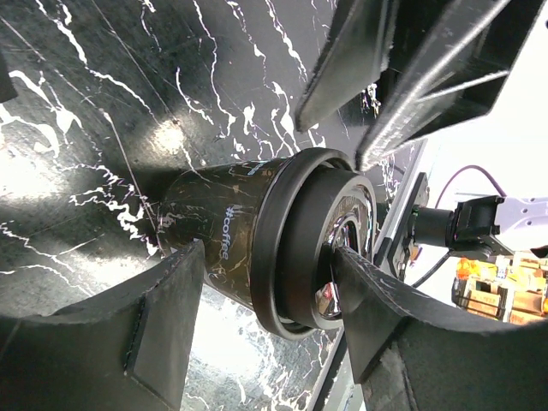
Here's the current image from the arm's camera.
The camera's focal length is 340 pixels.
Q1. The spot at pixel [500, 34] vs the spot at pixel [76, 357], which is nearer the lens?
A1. spot at pixel [76, 357]

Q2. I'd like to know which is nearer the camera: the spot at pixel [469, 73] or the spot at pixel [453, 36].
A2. spot at pixel [453, 36]

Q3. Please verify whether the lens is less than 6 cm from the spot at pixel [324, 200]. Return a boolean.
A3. False

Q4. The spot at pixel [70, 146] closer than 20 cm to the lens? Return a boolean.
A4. True

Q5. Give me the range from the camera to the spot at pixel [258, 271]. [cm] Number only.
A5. 12.3

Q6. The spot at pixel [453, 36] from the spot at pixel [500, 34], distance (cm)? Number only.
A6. 3.6

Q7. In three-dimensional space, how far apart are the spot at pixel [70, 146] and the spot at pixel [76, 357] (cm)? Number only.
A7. 13.3

